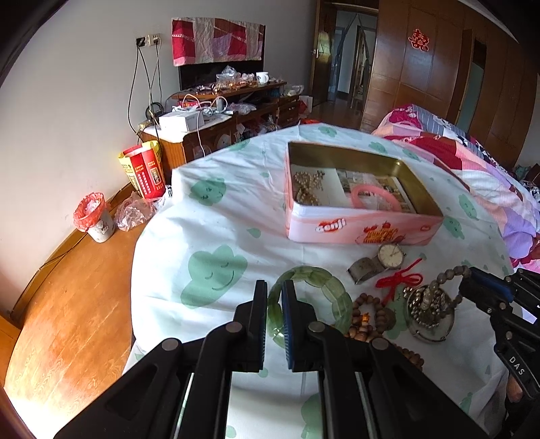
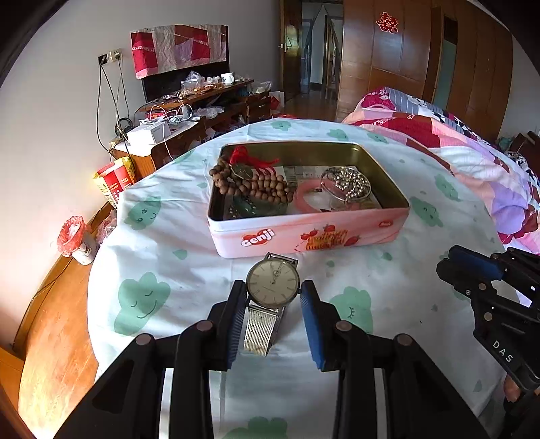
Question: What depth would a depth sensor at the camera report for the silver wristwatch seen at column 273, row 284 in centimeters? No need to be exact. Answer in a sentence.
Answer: I'd estimate 12 centimeters.

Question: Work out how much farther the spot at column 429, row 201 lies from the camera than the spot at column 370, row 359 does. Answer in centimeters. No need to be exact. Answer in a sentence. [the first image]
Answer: The spot at column 429, row 201 is farther by 16 centimeters.

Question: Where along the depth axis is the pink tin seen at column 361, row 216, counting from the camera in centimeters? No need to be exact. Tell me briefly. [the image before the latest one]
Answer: Approximately 19 centimeters.

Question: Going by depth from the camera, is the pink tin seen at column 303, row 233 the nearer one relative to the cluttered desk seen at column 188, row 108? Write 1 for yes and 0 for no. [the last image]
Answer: 1

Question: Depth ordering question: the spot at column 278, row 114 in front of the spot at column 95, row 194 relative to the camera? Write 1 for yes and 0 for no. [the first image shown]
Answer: 0

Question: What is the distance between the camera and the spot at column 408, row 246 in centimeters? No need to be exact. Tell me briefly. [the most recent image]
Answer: Looks like 20 centimeters.

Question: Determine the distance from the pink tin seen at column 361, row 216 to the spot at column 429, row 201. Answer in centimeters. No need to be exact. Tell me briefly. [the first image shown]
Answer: Approximately 13 centimeters.

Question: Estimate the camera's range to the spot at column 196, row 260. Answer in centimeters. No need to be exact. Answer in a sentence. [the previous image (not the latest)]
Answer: I'd estimate 17 centimeters.

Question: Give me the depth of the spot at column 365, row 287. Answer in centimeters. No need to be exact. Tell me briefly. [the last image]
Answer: Looks like 17 centimeters.

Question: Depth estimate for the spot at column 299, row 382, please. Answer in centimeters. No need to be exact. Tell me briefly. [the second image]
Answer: Around 12 centimeters.

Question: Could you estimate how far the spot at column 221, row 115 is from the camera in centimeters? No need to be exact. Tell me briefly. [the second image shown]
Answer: 127 centimeters, roughly.

